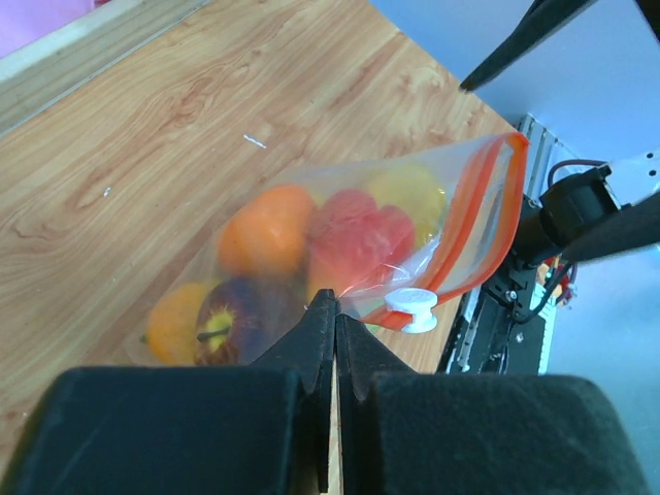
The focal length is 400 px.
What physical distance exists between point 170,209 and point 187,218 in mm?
16

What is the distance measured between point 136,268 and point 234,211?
0.339 feet

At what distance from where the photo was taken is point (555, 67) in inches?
26.00

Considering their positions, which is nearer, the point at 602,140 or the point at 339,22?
the point at 339,22

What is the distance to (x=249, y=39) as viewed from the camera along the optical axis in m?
0.491

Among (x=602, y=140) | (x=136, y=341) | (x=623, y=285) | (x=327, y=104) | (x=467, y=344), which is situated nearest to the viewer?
(x=136, y=341)

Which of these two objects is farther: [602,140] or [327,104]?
[602,140]

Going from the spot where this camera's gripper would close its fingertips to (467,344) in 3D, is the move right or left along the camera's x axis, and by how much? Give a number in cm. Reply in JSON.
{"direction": "right", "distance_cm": 14.8}

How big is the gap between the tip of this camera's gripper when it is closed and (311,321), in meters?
0.039

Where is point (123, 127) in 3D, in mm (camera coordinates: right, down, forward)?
(-199, -115, 372)

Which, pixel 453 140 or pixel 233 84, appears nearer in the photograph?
pixel 233 84

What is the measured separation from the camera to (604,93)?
0.655 metres

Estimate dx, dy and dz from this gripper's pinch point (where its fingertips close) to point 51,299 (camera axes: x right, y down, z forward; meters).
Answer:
(-0.210, 0.017, 0.145)

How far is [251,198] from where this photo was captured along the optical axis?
0.403 m

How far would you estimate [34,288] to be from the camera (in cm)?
29.2

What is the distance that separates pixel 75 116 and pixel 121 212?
0.103 metres

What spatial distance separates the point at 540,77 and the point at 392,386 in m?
0.794

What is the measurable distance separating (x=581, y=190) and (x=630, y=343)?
0.303 meters

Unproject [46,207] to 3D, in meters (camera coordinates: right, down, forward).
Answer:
(-0.231, -0.035, 0.317)

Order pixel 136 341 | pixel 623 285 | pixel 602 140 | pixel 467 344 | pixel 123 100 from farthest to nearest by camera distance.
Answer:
pixel 602 140
pixel 623 285
pixel 467 344
pixel 123 100
pixel 136 341

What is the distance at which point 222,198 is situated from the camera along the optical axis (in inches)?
15.32

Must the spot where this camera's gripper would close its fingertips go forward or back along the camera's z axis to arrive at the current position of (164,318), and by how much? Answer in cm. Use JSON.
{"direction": "forward", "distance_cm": 15.7}

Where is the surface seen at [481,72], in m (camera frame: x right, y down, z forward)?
(0.053, -0.065, 0.145)

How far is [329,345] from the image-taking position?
96 millimetres

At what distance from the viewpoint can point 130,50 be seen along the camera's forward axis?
0.403m

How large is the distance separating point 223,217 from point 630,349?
597 millimetres

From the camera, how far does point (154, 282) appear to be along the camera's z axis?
33.1 centimetres
